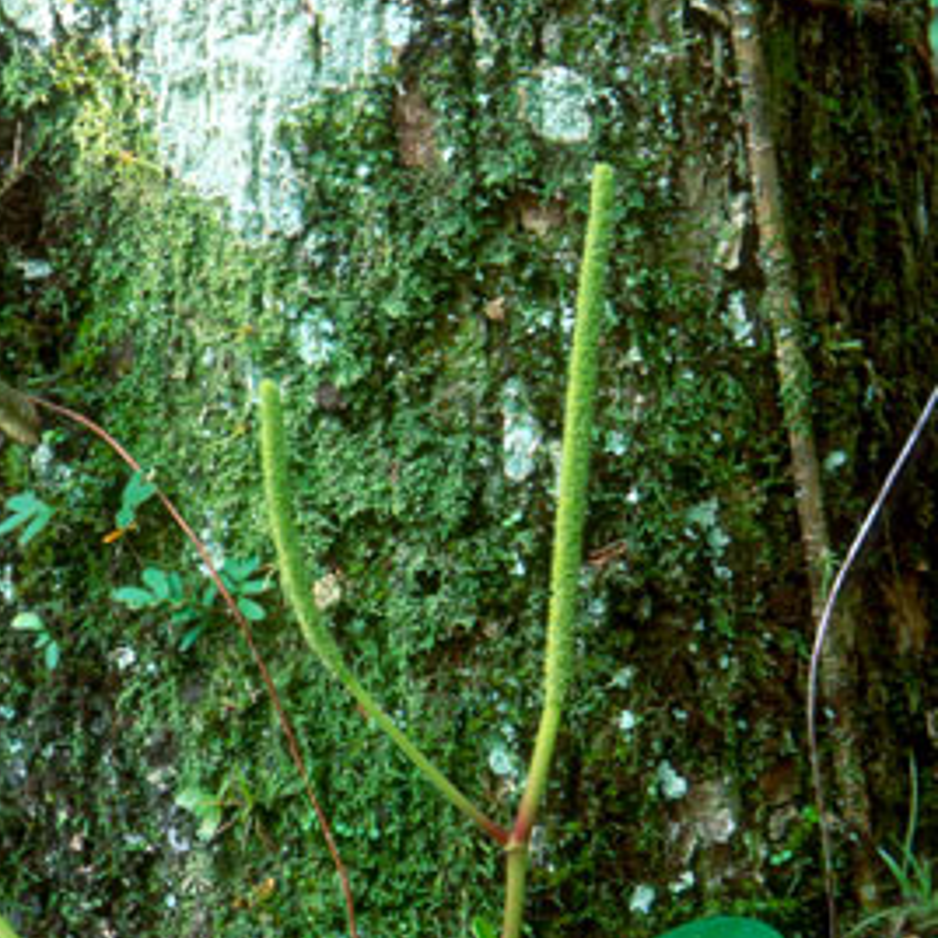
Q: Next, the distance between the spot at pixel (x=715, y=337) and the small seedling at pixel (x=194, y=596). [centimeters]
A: Close to 13.5 centimeters.
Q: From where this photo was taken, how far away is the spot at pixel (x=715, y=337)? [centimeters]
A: 48.3 centimeters, roughly.
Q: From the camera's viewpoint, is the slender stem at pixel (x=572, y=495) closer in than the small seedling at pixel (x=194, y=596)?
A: Yes.
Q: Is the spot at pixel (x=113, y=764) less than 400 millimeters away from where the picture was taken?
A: No.
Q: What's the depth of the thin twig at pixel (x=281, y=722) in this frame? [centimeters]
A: Maybe 48.5 centimeters.
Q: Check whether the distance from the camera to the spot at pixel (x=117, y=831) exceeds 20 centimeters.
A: Yes.
